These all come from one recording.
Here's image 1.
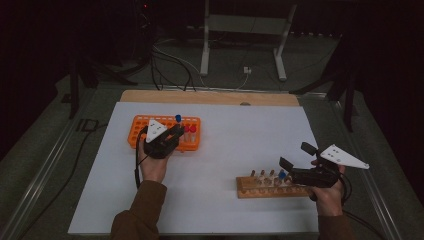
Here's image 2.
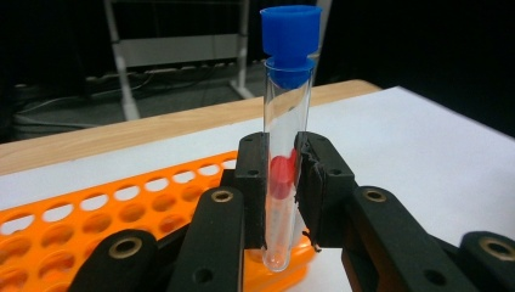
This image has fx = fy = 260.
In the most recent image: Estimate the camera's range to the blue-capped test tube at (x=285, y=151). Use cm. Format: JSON {"result_cm": 8}
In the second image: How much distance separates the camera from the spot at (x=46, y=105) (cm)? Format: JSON {"result_cm": 154}
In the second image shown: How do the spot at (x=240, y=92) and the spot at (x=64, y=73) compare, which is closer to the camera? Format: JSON {"result": "spot at (x=64, y=73)"}
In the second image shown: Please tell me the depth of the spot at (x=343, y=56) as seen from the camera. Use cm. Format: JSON {"result_cm": 138}
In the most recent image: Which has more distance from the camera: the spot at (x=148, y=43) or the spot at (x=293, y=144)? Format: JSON {"result": "spot at (x=148, y=43)"}
